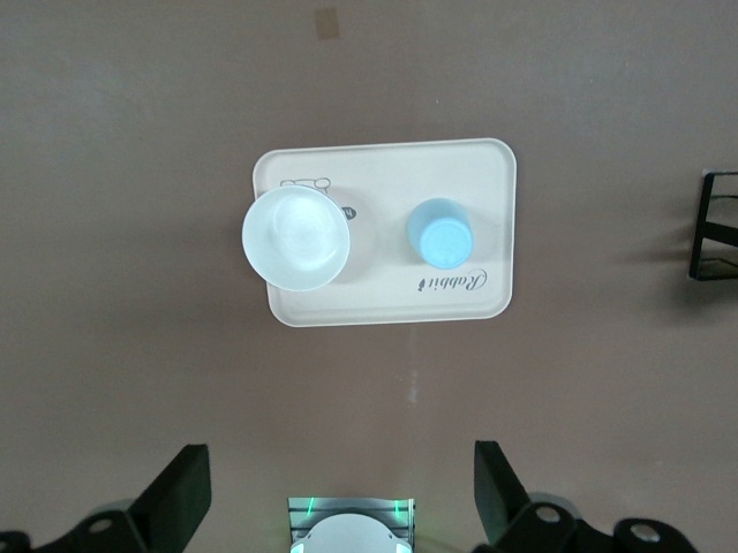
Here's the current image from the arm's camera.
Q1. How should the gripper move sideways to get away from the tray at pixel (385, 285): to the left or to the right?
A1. Left.

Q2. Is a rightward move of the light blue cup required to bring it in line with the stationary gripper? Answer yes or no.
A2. No.

